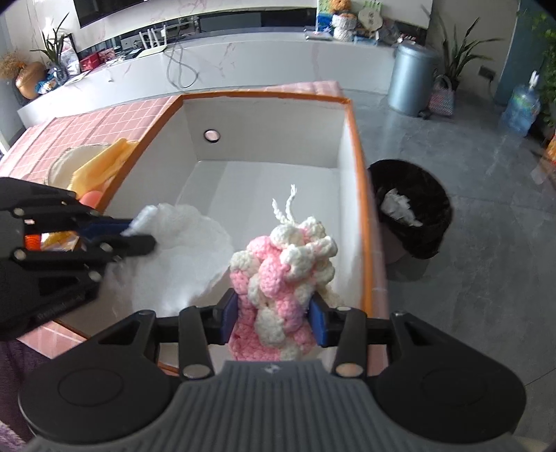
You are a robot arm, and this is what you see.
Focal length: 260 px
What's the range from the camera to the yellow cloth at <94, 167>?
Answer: around 11.8 inches
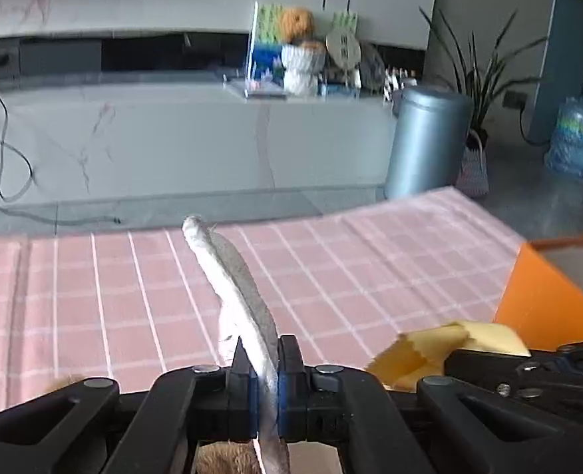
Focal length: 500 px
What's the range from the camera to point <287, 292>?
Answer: around 17.1 inches
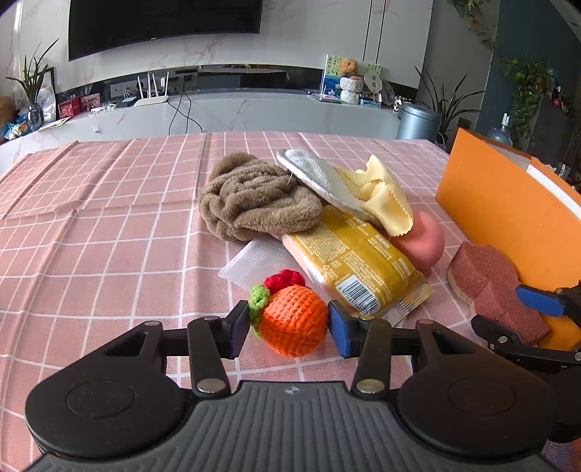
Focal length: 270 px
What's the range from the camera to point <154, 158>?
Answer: around 15.0 inches
